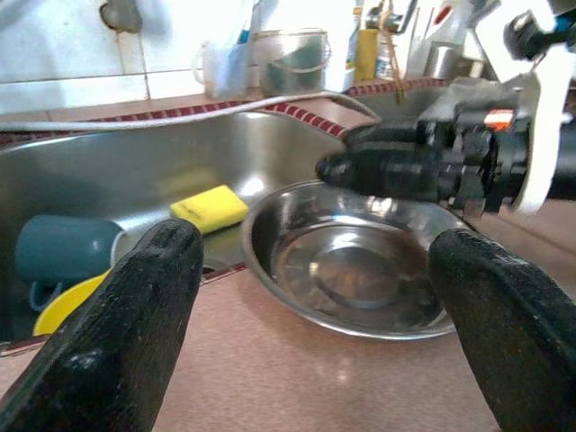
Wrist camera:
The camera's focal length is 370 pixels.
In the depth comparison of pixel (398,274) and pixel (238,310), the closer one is pixel (238,310).
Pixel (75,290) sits 33.8 centimeters from the camera.
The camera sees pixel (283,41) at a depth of 52.1 centimeters.
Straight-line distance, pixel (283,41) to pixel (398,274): 41.3 centimeters.
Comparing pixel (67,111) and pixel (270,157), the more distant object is pixel (270,157).
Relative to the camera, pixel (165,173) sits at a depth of 51.6 centimeters.
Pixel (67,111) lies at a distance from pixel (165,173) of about 14.7 centimeters.
